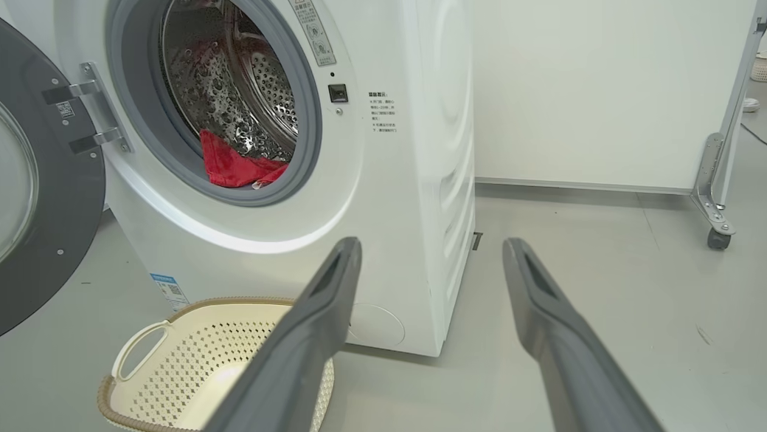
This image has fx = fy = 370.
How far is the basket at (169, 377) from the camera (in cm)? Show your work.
Physical size ≈ 23.1 cm
Edge pixels: (131, 430), (227, 298)
Apparent size = √((227 − 131)² + (430 − 298)²) = 163 px
Depth = focal length × physical size ÷ apparent size = 370 × 23.1 ÷ 163 = 52.4 cm
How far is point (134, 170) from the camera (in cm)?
58.9
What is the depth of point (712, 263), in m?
0.813
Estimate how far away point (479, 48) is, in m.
0.871
